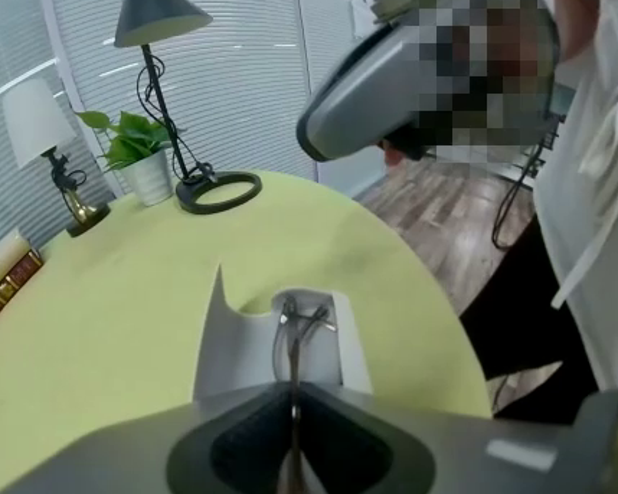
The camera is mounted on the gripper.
**What's the depth of the surface at (94,212) in this frame in cm?**
Around 39.9 cm.

**Using depth, how far is the surface at (150,131) from the surface at (389,379) in cm?**
roughly 53.2 cm

**distance camera the surface at (222,229)
[cm]**
28.3 cm from the camera.

**Which is nearest the camera out of the surface at (196,295) and the surface at (424,401)?**
The surface at (424,401) is closest.

**quick q: the surface at (150,131) farther from cam than the surface at (389,379)?**
yes

**I want to know how far the surface at (222,229) is from the surface at (94,212). [cm]**
My estimate is 43.7 cm.

**camera to the surface at (347,366) distance pls
[cm]**
12.5 cm from the camera.

